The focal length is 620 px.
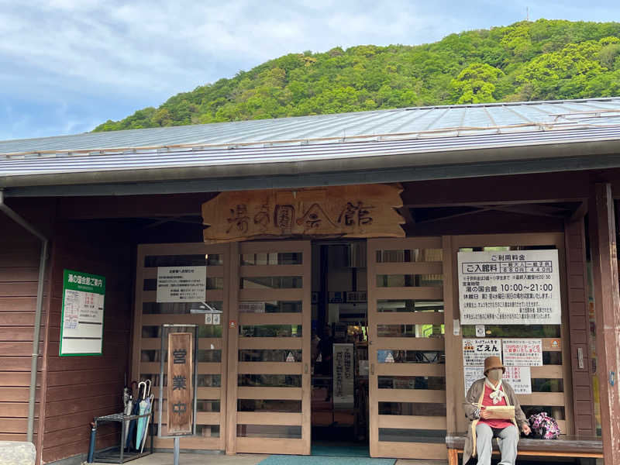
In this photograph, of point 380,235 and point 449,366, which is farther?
point 449,366

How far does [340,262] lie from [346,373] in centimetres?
342

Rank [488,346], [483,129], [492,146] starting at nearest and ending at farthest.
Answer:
[492,146] < [483,129] < [488,346]

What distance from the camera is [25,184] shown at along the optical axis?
5.14 metres

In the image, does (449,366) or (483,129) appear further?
(449,366)

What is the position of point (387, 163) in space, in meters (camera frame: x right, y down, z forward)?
(0.56, -0.50, 4.46)

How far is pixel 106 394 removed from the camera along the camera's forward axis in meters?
7.00

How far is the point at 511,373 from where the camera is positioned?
645 centimetres

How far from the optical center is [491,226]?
6.77 meters

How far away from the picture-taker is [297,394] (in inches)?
272

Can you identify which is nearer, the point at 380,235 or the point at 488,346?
the point at 380,235

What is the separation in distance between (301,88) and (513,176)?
23835 millimetres

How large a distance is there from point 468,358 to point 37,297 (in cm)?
446

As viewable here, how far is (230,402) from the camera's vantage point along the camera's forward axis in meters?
6.96

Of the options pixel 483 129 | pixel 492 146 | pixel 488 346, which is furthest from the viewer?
pixel 488 346

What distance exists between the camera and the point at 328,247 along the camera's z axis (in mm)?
11781

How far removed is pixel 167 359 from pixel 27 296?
1551mm

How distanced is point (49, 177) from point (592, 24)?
105 feet

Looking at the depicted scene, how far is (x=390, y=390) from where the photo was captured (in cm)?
671

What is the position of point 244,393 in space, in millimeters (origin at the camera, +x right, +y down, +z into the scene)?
(-741, 1819, 7004)

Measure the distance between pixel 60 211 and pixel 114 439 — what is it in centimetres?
271

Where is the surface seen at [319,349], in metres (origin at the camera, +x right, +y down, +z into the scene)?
(0.16, 1.91, 10.12)

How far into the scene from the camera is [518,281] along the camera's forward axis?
6.51m
